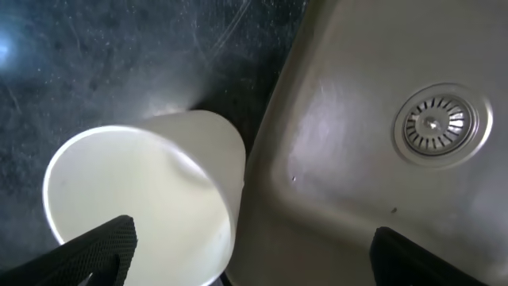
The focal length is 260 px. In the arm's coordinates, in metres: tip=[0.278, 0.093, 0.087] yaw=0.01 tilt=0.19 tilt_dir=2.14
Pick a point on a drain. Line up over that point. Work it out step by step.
Drain: pixel (438, 124)
Spot straight below the gripper: (267, 152)
Error right in the image ≈ 0.214 m
Error up in the image ≈ -0.018 m (measured parallel to the ground, though from here the point appears above the landing spot)
Image right, in the arm's axes = (cos(yaw), sin(yaw)) = (cos(0.01), sin(0.01)) = (1.000, 0.010)
Image up, in the arm's axes = (-sin(yaw), cos(yaw)) = (-0.010, 1.000)
Move = error right · image right + error up · image up = 0.214 · (1.000, 0.010) + (-0.018) · (-0.010, 1.000) = (0.214, -0.016) m
Target = tip + move = (0.278, 0.093) + (0.214, -0.016) = (0.492, 0.077) m
Length of the move = √(0.214² + (-0.016)²) = 0.215 m
Lined up already (within 0.02 m)? 0.215 ≥ 0.02, so no
